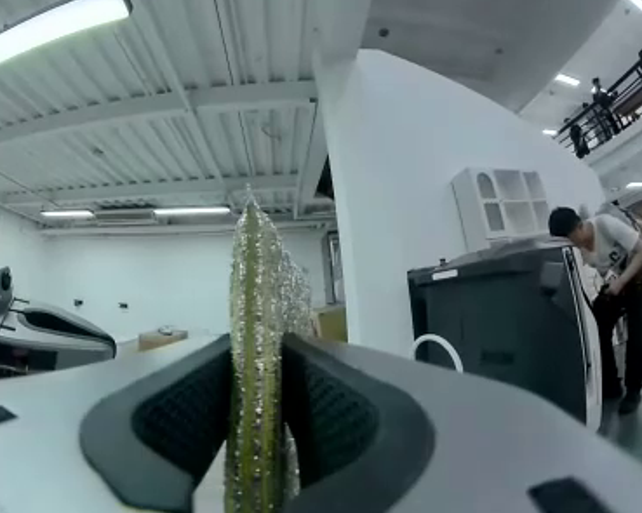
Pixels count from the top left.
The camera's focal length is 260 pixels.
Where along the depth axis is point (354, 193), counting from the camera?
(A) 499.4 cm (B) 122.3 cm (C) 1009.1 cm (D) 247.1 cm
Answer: B
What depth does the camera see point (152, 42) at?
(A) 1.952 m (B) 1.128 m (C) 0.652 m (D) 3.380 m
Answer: B
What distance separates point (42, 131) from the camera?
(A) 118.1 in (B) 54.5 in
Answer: B
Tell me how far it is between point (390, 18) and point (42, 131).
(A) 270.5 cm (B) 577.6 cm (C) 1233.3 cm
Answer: B
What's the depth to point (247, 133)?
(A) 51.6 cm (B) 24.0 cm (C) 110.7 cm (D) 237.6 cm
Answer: D
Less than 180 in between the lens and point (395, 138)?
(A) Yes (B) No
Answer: A
